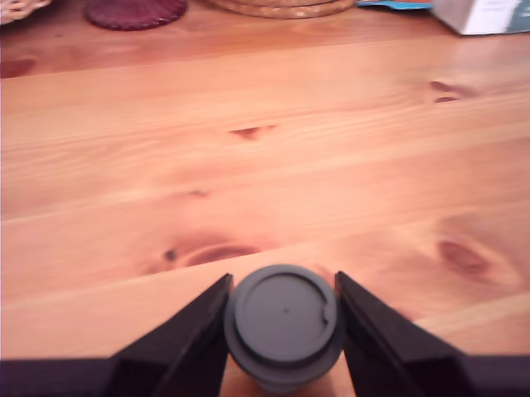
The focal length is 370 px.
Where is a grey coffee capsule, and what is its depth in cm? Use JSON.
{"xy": [285, 319], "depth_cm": 9.8}
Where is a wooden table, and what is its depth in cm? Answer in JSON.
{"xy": [273, 141], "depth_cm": 25.0}
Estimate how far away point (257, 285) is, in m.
0.105
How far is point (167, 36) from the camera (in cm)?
35.3
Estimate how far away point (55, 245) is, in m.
0.179
